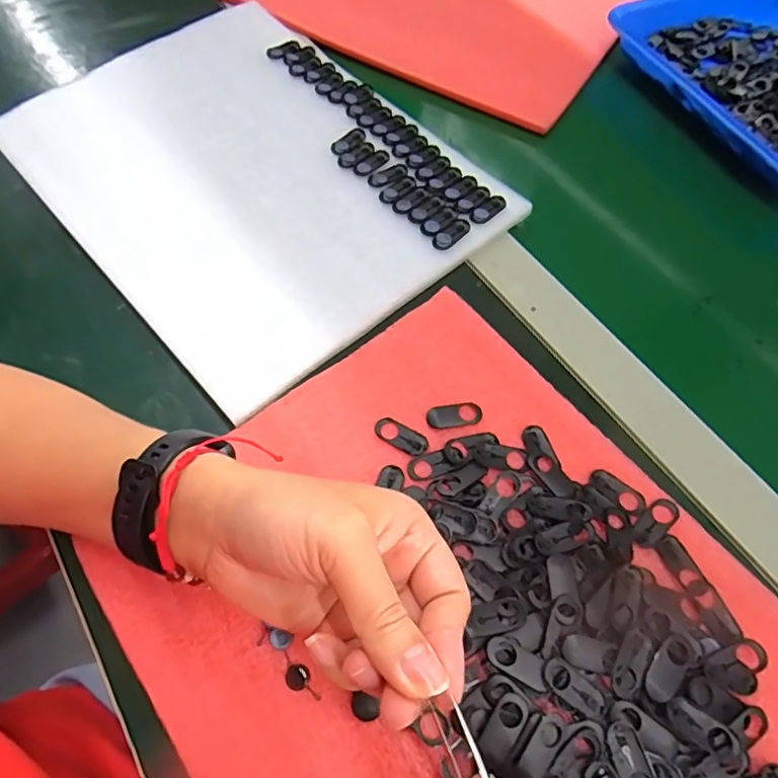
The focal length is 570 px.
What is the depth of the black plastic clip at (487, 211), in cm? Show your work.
Opposite edges: (472, 221), (503, 197)
Physical size ≈ 2.8 cm
Size in pixels = √((503 − 472)² + (221 − 197)²) = 39 px
Depth = focal length × physical size / size in pixels = 570 × 2.8 / 39 = 40.9 cm
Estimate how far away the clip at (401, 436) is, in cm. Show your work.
Opposite edges: (375, 423), (427, 450)
Physical size ≈ 3.3 cm
Size in pixels = √((427 − 375)² + (450 − 423)²) = 59 px
Depth = focal length × physical size / size in pixels = 570 × 3.3 / 59 = 31.9 cm
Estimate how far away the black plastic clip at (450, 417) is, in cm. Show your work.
Opposite edges: (426, 419), (482, 412)
Physical size ≈ 3.2 cm
Size in pixels = √((482 − 426)² + (419 − 412)²) = 56 px
Depth = focal length × physical size / size in pixels = 570 × 3.2 / 56 = 32.6 cm
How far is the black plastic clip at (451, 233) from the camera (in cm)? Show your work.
Opposite edges: (434, 247), (468, 222)
Physical size ≈ 2.9 cm
Size in pixels = √((468 − 434)² + (247 − 222)²) = 42 px
Depth = focal length × physical size / size in pixels = 570 × 2.9 / 42 = 39.4 cm
